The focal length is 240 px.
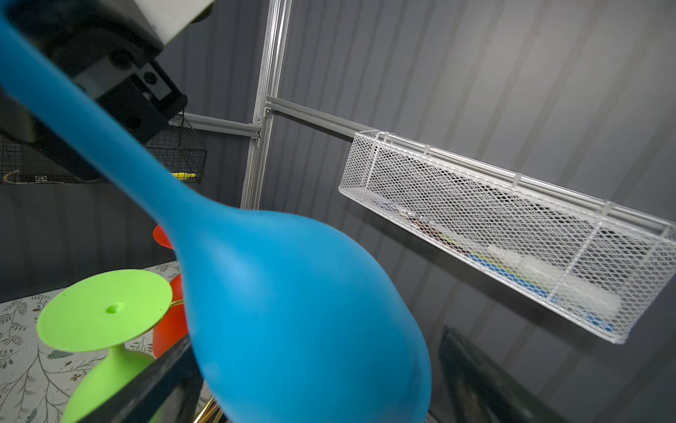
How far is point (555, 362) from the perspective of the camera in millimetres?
366

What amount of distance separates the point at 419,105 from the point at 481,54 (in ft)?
0.378

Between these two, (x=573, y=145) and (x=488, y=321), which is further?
(x=488, y=321)

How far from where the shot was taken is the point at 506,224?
0.332 m

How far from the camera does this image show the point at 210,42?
59.4 cm

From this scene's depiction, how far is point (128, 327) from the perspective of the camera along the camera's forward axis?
0.559ft

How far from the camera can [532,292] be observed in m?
0.271

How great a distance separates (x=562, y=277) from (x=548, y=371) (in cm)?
22.9

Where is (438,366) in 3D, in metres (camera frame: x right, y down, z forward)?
(0.232, 0.309, 0.486)

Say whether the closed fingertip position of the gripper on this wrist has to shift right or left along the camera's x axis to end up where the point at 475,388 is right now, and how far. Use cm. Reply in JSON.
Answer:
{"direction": "right", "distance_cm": 4.8}

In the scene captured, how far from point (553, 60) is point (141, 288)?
0.559 meters

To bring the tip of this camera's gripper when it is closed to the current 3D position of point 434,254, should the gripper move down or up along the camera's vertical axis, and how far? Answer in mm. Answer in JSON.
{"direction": "down", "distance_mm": 40}

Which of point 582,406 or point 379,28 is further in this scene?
point 379,28

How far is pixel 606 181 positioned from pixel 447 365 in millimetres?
406

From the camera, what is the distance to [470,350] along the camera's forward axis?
3.03 inches

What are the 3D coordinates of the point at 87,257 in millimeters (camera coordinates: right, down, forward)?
(-584, 117, 582)

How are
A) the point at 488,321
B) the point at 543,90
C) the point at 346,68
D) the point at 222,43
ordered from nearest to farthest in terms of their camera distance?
the point at 543,90 < the point at 488,321 < the point at 346,68 < the point at 222,43

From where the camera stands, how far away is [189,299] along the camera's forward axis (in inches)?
2.60

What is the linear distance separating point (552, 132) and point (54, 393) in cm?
83.4

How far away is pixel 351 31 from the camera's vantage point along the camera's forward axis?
0.549 metres

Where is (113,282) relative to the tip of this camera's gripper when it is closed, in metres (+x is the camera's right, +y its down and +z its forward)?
(-0.176, 0.010, 0.104)

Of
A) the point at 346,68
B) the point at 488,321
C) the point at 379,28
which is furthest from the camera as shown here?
the point at 346,68

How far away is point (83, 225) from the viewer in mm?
552

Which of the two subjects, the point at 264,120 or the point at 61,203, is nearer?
the point at 61,203

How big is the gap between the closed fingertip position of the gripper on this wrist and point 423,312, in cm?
48.1

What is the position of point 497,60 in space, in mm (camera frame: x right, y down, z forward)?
(274, -216, 375)

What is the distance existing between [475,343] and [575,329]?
0.145 meters
